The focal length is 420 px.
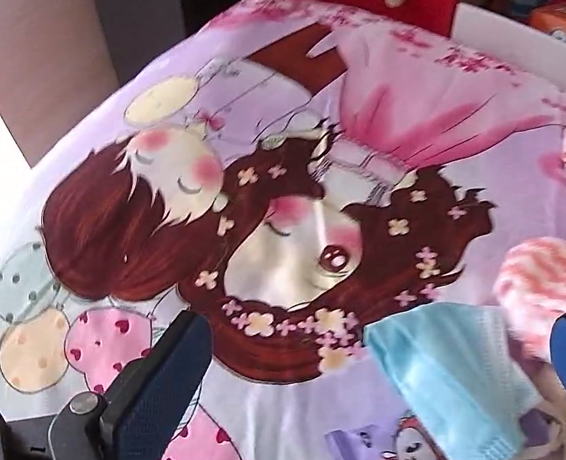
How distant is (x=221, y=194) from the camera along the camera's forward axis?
281 mm

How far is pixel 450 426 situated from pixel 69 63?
0.924 m

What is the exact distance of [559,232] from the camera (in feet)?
0.805

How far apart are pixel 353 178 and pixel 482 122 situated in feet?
0.430

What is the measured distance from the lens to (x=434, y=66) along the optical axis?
0.361 meters

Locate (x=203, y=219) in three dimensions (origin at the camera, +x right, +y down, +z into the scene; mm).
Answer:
(-53, -6, 275)

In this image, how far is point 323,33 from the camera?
39.7 cm

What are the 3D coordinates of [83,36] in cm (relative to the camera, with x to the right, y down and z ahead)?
(-45.0, -38.8, 75.0)

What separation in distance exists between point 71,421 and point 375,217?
22.7 cm

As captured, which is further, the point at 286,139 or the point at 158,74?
the point at 158,74

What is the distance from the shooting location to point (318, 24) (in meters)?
0.408

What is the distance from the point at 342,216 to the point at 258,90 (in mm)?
140

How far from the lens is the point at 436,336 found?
17.7 cm

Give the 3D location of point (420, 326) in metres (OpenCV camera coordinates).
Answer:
(0.061, 0.045, 0.180)

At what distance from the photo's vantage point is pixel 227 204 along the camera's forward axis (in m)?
0.277

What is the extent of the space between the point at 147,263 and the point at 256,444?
0.131 metres

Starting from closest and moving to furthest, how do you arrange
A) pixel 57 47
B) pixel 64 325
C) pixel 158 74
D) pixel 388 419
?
1. pixel 388 419
2. pixel 64 325
3. pixel 158 74
4. pixel 57 47

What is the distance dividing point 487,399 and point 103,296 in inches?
8.97

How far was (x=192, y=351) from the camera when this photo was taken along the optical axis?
0.104 meters

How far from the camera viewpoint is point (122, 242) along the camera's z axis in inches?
10.75

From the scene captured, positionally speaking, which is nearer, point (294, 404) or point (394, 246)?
point (294, 404)

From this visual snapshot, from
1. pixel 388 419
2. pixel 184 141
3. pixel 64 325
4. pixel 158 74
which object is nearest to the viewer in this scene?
pixel 388 419

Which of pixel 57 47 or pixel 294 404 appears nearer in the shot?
pixel 294 404
